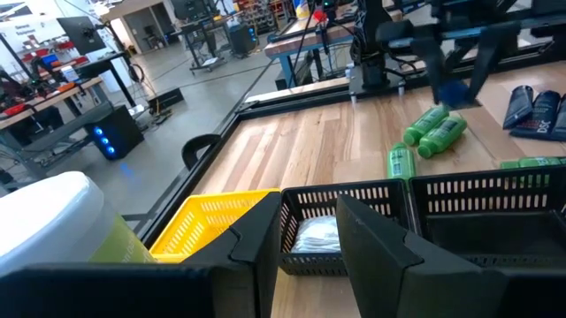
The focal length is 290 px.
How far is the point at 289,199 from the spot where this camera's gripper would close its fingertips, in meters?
0.272

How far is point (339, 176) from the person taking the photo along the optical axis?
0.465 metres

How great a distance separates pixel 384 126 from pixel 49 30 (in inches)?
168.53

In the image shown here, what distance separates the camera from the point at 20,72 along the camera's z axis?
295.8cm

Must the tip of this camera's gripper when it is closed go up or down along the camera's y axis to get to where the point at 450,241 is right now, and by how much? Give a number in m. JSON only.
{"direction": "down", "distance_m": 0.068}

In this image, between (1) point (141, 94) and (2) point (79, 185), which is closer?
(2) point (79, 185)

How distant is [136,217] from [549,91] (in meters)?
2.428

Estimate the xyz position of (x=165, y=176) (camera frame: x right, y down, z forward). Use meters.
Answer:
(-1.106, 0.138, 2.657)

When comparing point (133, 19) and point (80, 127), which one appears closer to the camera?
point (80, 127)

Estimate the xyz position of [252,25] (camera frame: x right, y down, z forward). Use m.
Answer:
(-0.541, -2.289, 4.787)

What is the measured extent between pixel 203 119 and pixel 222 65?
1.851 meters

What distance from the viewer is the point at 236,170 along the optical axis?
578 mm

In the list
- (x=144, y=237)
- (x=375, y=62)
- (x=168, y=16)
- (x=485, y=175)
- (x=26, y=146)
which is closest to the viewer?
(x=485, y=175)

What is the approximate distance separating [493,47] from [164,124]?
164.87 inches

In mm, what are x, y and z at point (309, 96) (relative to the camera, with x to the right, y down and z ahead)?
(68, -176, 778)

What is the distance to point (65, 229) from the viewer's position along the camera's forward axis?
0.157 m

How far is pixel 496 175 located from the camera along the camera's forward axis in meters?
0.304

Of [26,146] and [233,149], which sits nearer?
[233,149]

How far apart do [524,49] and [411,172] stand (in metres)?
0.480

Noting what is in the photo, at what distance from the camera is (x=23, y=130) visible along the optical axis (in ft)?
10.252

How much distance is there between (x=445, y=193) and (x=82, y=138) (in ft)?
14.677

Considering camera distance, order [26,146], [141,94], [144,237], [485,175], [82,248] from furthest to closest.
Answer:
[141,94] → [26,146] → [144,237] → [485,175] → [82,248]

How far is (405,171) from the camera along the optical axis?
0.388 metres

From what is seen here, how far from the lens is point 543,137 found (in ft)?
1.299

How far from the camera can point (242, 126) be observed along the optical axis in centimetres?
76.2

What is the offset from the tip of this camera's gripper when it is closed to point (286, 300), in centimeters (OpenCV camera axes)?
(-0.8, 13.1, 19.7)

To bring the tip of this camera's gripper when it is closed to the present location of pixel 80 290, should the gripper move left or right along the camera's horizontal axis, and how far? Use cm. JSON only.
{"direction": "left", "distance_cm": 3.5}
